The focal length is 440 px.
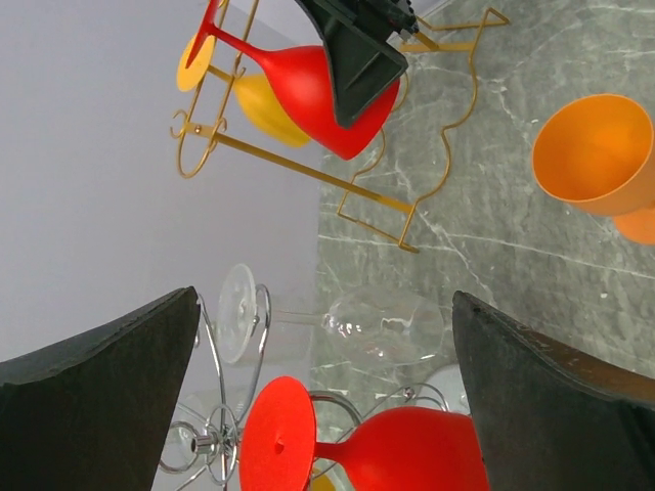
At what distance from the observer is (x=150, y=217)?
25.67 inches

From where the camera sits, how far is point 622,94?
1.513 ft

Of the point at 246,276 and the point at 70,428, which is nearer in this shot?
the point at 70,428

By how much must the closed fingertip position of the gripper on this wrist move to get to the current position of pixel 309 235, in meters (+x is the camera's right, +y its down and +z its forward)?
(-0.031, -0.036, 0.682)

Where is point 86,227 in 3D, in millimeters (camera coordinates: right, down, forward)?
(-321, -24, 596)

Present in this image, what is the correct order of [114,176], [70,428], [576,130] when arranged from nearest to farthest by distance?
[70,428] < [576,130] < [114,176]

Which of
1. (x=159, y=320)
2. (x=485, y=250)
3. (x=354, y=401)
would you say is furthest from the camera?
(x=354, y=401)

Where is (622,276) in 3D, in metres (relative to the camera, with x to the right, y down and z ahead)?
(0.293, 0.031, 0.425)

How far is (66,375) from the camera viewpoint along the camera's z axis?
0.081 m

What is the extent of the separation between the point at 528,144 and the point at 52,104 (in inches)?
24.38

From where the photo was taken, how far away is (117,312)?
0.604 metres

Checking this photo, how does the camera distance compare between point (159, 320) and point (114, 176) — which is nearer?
point (159, 320)

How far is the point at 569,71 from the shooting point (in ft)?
1.682

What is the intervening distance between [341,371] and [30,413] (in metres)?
0.669

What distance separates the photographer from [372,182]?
751 mm

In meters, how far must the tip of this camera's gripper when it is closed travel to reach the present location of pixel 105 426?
0.074

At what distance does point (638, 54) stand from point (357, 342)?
42.8 cm

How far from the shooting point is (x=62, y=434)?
0.079m

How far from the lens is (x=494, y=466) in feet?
0.352

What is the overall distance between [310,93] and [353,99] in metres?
0.041

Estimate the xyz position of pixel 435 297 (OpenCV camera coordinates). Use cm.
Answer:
(14.7, 7.0, 59.8)

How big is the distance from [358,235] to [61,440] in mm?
678

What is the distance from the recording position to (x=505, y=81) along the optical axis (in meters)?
0.582

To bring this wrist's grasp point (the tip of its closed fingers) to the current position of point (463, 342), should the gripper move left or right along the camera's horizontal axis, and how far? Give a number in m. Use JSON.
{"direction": "right", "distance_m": 0.043}

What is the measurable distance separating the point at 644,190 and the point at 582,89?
24.2 centimetres

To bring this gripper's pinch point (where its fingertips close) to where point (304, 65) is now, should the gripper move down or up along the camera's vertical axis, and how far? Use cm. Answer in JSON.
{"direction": "up", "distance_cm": 17.1}

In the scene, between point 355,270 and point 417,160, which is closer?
point 417,160
